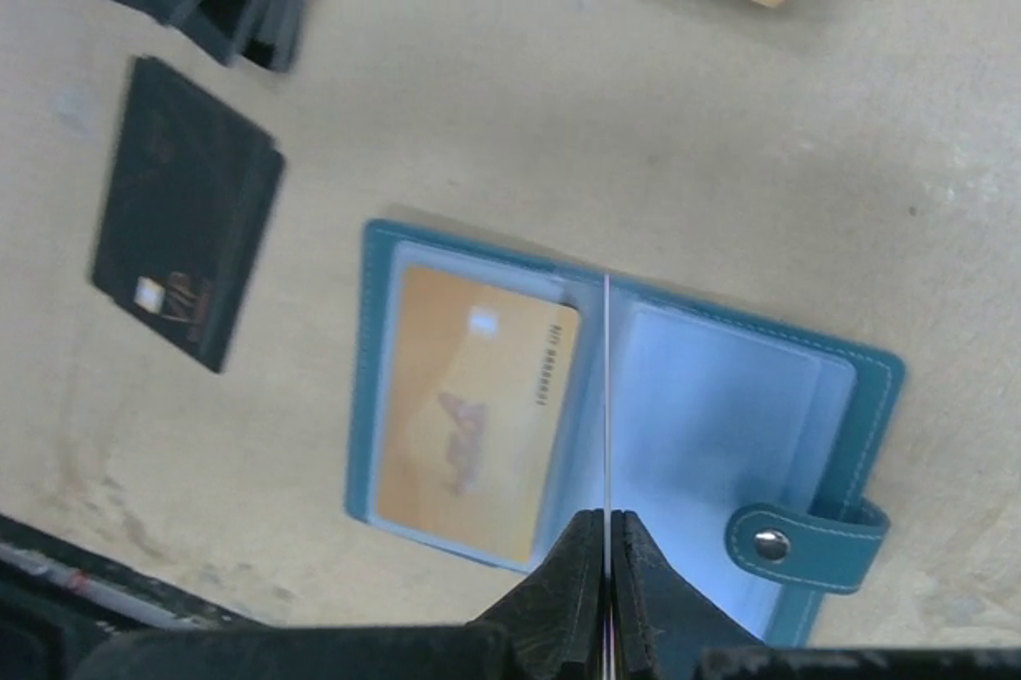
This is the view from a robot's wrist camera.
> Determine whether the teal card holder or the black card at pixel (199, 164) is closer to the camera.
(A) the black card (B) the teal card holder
(B)
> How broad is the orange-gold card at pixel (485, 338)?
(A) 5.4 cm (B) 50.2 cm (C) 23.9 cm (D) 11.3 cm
(A)
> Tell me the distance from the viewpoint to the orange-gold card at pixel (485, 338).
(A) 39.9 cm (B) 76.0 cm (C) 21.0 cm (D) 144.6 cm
(C)
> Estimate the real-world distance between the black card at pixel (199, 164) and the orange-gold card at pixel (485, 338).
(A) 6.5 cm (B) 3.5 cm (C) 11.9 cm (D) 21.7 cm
(C)
